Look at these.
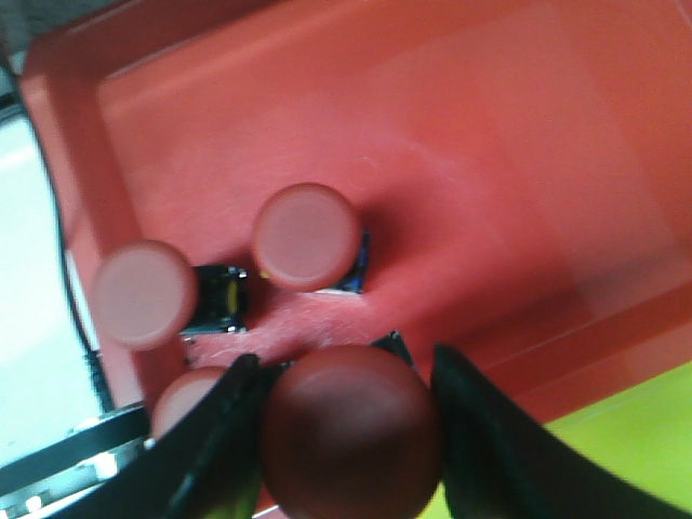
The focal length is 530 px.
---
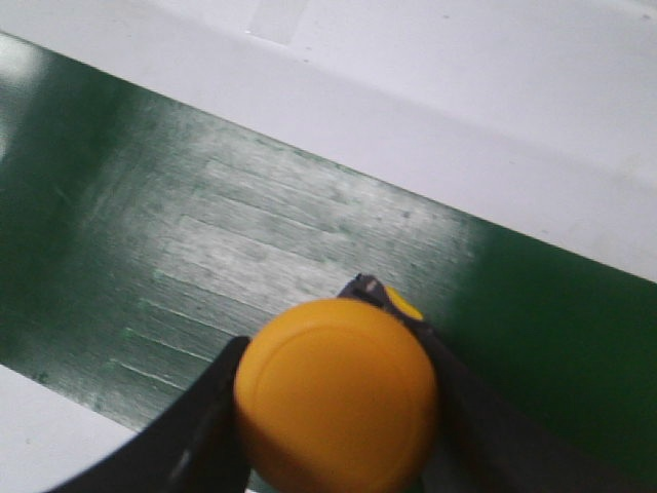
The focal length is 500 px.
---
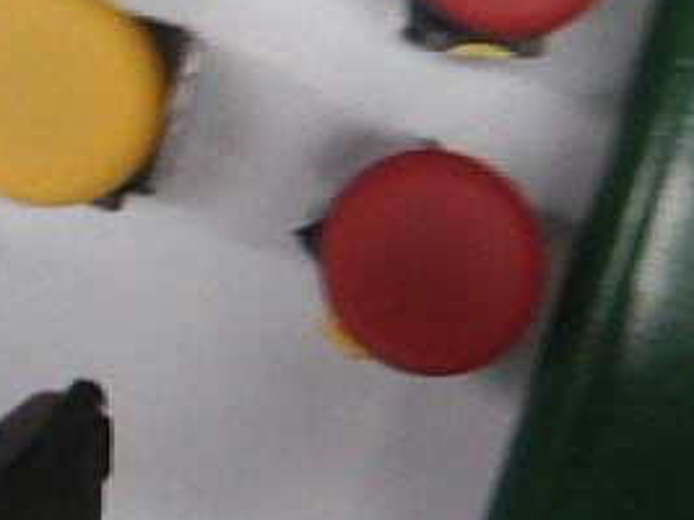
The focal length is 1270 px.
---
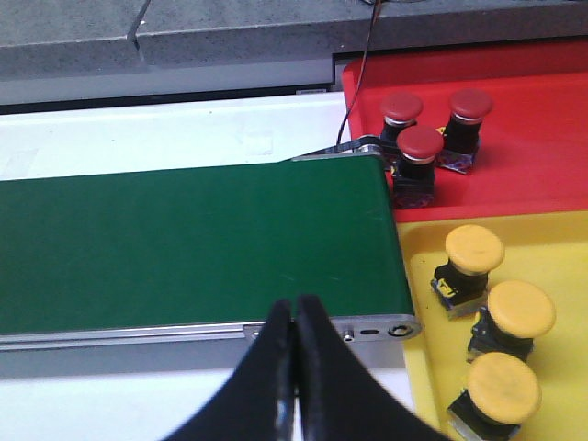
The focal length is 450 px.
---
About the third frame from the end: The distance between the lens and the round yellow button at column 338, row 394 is 8.8 centimetres.
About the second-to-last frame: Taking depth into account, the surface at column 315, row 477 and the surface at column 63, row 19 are 12.8 centimetres apart.
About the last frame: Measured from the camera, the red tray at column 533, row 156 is 46.0 centimetres away.
